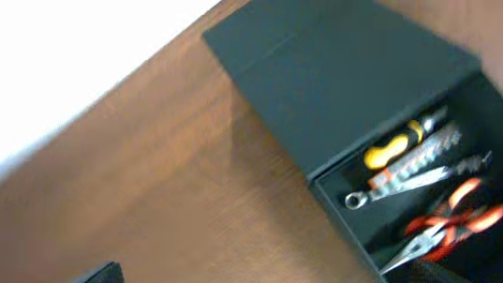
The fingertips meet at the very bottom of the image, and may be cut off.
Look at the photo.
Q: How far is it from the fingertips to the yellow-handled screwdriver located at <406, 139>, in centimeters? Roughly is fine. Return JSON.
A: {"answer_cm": 29}
